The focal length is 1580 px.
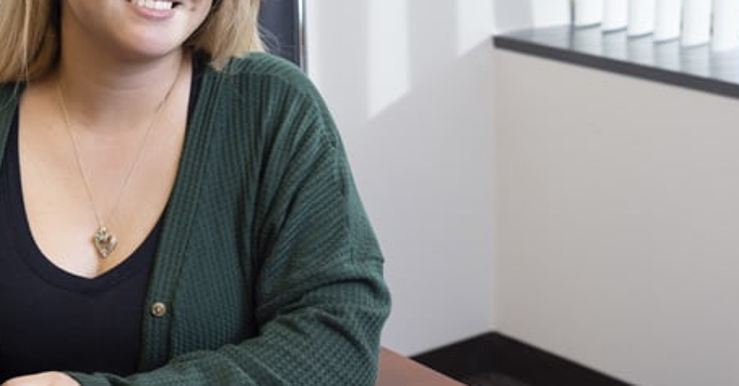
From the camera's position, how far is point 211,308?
1.62 meters

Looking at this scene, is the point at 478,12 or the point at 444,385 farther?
the point at 478,12

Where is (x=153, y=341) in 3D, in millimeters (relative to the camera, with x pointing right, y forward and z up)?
(-218, 1598, -150)

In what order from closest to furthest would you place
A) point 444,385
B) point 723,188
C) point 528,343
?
point 444,385 < point 723,188 < point 528,343

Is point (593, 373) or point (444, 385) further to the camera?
point (593, 373)

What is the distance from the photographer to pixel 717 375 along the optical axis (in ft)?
9.72

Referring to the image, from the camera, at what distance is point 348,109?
313 cm

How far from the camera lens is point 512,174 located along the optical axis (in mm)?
3348

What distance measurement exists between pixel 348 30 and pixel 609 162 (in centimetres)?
57

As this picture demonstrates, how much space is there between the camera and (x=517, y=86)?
3288 millimetres

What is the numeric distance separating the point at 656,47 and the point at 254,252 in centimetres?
165

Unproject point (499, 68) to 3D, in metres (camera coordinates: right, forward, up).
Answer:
(0.27, 3.32, 0.26)

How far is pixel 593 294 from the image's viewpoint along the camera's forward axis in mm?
3198

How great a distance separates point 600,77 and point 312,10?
573 mm

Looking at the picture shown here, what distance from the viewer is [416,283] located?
130 inches

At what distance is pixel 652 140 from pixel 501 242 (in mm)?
530

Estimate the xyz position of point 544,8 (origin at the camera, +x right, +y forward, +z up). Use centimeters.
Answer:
(37, 335, 39)

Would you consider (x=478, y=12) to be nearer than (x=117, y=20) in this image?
No

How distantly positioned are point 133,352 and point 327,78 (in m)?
1.51

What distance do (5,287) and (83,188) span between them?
134 mm

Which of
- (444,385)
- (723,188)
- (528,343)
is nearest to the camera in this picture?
(444,385)

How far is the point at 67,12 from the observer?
1.74m

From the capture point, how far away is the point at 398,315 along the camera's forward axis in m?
3.30
